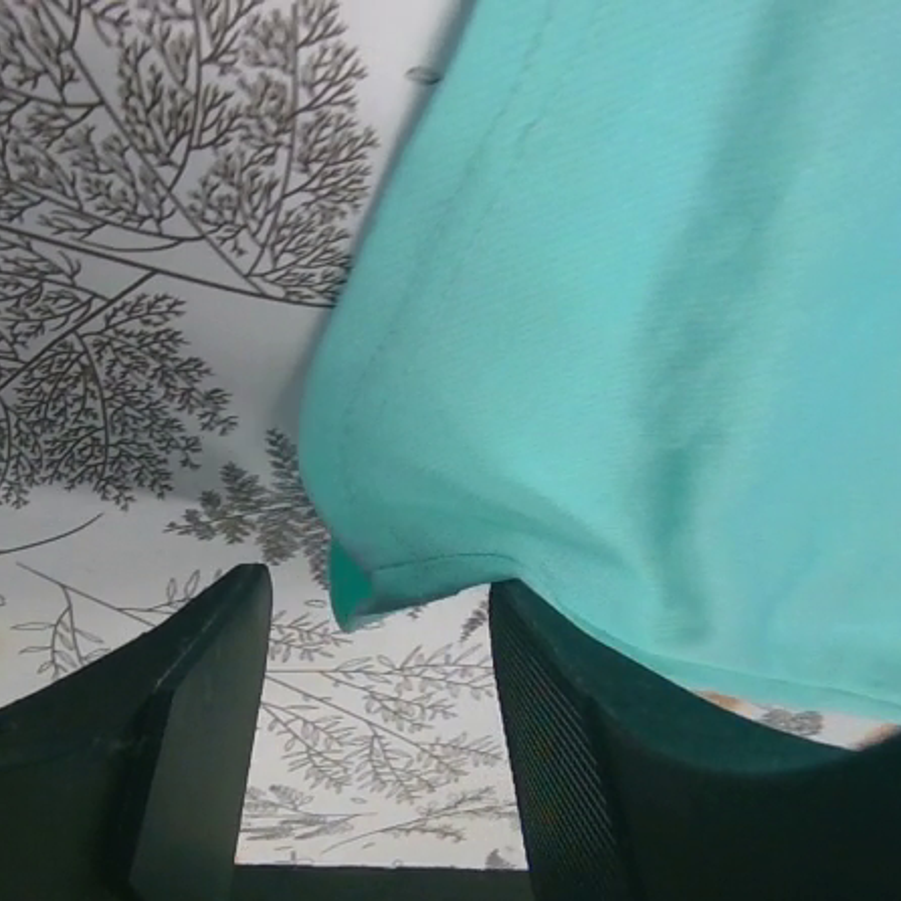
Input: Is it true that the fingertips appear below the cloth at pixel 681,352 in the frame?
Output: Yep.
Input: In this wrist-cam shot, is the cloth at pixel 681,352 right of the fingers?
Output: Yep.
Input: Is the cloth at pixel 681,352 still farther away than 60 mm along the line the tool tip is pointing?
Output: Nope.
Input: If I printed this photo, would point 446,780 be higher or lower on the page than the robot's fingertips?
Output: Lower.
